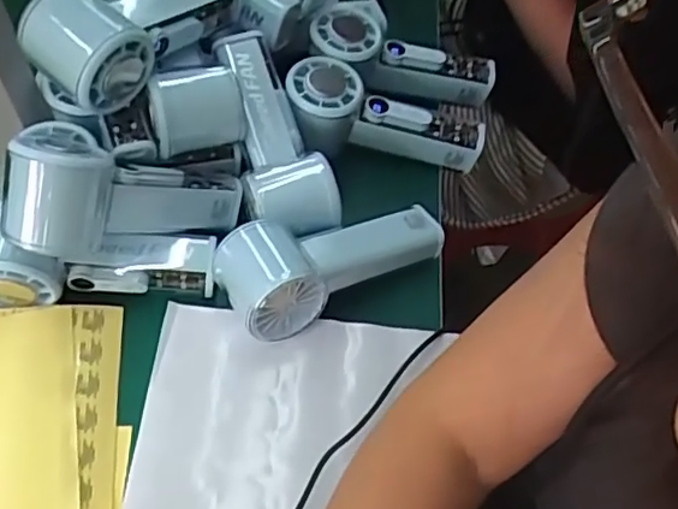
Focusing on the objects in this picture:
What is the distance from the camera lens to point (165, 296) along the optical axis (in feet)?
1.474

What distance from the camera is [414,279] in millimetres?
482

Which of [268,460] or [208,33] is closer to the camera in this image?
[268,460]

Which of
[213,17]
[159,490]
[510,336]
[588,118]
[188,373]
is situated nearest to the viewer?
[510,336]

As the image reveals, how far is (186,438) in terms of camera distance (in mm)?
398

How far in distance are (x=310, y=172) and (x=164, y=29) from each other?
0.438 ft

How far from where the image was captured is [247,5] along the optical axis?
496 millimetres

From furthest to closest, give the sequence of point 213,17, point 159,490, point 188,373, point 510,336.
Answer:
point 213,17
point 188,373
point 159,490
point 510,336

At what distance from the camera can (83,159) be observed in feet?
1.245

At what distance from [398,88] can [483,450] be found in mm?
331

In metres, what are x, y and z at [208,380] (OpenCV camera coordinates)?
(-0.082, 0.079, 0.421)

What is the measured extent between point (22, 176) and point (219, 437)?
18.8cm

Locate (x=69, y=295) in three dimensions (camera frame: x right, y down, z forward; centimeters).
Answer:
(-17.9, 2.7, 44.2)

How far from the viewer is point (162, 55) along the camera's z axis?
446 millimetres

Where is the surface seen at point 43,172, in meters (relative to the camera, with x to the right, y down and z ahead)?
(-0.160, -0.044, 0.364)

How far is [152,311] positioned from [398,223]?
0.587ft

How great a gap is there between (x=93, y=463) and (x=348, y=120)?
291 millimetres

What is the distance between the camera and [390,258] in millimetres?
456

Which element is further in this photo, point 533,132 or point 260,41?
point 533,132

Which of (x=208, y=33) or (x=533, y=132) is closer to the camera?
(x=208, y=33)

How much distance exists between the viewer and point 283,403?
16.46 inches

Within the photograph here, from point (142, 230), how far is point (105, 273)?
0.121 ft

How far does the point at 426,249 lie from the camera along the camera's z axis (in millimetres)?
474
